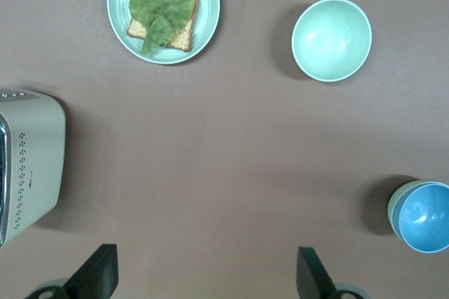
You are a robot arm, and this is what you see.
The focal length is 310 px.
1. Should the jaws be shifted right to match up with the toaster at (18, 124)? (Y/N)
N
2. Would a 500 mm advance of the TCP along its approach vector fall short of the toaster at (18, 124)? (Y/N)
N
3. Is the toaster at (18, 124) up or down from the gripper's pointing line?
up
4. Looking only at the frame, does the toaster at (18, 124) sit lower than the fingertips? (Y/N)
N
